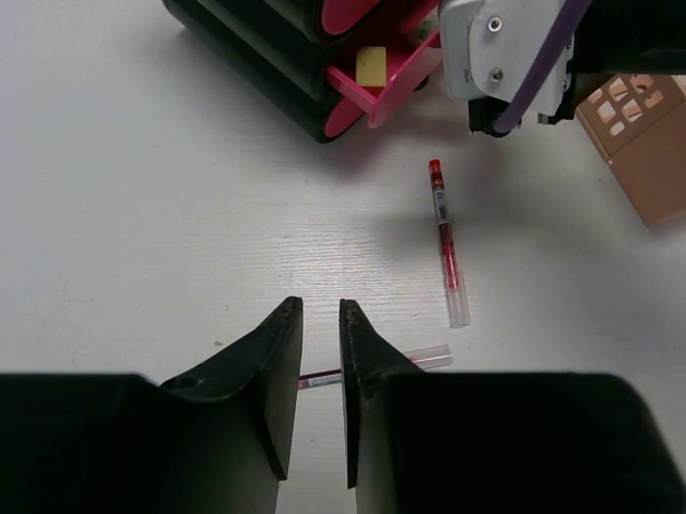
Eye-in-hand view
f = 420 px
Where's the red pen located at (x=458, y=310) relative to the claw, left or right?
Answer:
Right
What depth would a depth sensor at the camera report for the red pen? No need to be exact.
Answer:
Approx. 336 millimeters
